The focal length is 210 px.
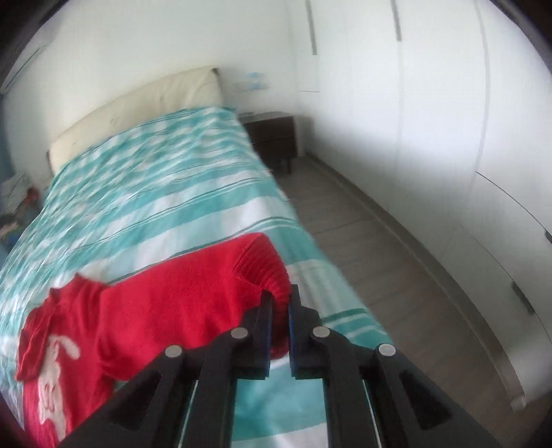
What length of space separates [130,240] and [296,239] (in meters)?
0.344

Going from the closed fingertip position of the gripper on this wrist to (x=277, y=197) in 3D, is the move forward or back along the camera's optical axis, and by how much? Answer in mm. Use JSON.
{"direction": "forward", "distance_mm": 249}

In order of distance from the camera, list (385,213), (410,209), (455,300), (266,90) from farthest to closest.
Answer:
(266,90) → (385,213) → (410,209) → (455,300)

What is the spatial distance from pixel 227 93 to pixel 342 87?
921mm

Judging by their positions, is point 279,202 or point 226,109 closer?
point 279,202

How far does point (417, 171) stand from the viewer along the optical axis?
0.697 meters

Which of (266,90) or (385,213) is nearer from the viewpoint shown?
(385,213)

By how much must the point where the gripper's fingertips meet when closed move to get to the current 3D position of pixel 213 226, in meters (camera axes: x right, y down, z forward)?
(-0.107, -0.051, 0.204)

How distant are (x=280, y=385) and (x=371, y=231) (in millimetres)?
996

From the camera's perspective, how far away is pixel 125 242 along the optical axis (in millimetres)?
365

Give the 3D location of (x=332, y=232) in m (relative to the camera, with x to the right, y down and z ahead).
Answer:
(0.275, -0.018, 1.060)

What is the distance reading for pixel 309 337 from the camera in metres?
0.073

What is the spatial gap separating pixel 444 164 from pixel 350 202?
0.702 m

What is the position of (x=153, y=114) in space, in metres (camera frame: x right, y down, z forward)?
(-0.882, -0.856, 1.123)

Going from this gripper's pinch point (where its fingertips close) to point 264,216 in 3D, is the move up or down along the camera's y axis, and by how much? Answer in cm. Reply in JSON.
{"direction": "up", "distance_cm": 6.5}

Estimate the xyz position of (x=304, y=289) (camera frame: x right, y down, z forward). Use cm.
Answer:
(2.7, 5.6, 21.7)

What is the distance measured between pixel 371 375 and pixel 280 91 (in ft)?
6.262

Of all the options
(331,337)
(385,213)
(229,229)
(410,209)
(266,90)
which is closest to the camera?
(331,337)

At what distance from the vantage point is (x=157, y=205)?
1.495ft

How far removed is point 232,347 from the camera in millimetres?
65

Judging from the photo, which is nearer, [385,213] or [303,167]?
[385,213]

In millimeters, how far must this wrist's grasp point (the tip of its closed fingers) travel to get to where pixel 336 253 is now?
866

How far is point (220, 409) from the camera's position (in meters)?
0.040

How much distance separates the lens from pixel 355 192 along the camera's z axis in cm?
123.3

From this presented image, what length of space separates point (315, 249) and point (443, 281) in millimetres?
773

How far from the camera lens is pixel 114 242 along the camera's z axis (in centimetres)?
37.7

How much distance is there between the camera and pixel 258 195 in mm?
377
